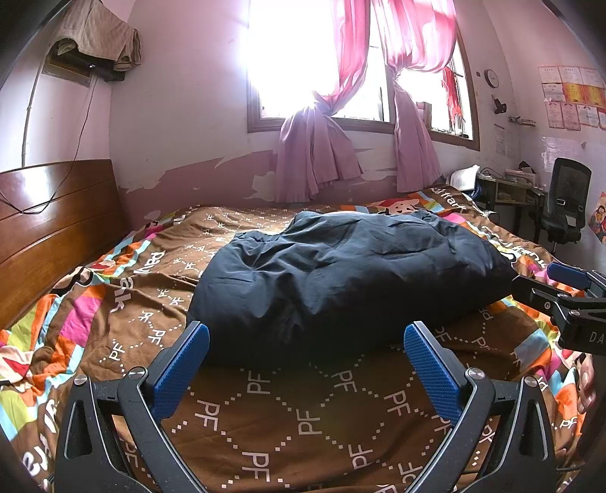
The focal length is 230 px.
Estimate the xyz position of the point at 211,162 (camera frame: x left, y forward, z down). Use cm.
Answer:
(52.0, 114.6, -51.7)

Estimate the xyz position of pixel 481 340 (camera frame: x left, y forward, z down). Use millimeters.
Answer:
(-255, 244, 122)

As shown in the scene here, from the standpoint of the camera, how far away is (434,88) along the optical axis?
120.8 centimetres

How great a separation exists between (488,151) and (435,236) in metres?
1.939

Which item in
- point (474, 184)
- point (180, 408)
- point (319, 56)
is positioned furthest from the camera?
point (474, 184)

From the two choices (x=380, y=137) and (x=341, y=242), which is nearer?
(x=341, y=242)

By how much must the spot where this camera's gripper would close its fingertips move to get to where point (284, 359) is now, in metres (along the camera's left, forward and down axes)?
(0.022, 0.103, 0.078)

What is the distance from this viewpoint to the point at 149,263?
634 mm

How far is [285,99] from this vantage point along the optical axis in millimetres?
1114

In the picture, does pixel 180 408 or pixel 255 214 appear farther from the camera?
pixel 255 214

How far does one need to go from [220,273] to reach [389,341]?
0.762 ft

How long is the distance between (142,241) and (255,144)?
779 millimetres

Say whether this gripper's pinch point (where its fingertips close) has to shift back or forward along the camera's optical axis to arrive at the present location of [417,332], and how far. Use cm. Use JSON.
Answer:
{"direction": "back", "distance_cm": 3.2}

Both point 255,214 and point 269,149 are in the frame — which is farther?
point 269,149

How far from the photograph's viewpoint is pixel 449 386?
0.209 feet

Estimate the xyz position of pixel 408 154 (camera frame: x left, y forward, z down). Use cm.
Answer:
(-64.1, 124.0, -62.4)

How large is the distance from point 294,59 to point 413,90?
0.851m

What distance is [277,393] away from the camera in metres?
0.227

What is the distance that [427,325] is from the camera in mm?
262

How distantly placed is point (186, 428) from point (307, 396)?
14.0cm

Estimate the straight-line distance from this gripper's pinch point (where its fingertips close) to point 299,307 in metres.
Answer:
0.118

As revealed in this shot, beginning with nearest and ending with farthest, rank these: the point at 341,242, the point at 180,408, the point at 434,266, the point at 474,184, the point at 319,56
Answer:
the point at 180,408
the point at 434,266
the point at 341,242
the point at 319,56
the point at 474,184

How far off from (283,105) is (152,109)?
31.21 inches

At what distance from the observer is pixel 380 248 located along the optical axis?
294 mm

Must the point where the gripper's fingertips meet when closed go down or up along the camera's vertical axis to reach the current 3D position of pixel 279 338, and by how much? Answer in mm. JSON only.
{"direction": "down", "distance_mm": 52}

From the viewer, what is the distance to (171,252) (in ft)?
2.190

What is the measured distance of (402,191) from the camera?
131.8 cm
